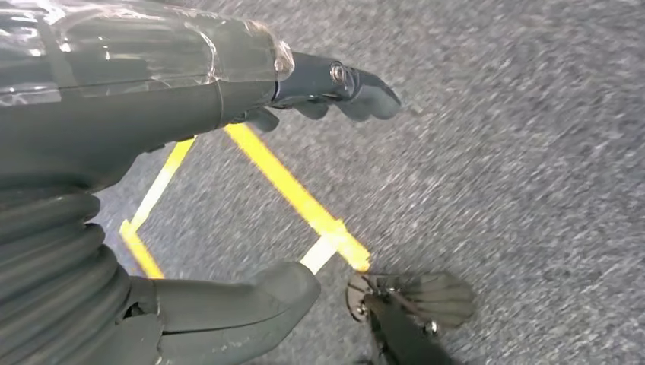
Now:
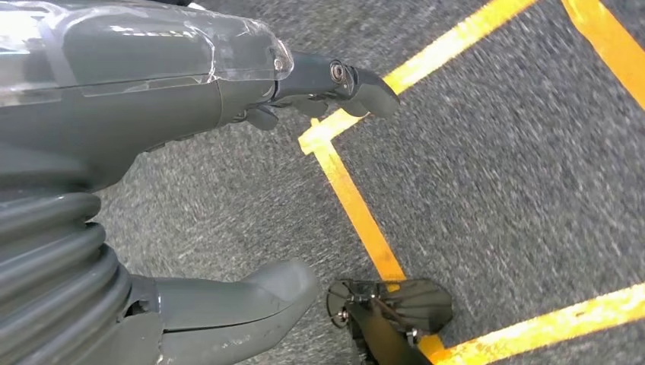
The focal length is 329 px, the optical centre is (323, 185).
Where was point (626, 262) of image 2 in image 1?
out of view
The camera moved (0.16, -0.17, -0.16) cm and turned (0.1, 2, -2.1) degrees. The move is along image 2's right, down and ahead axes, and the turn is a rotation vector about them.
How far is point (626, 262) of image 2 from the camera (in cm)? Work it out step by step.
Same point in image 1: out of view, so can't triangulate
Estimated depth: about 41.9 cm
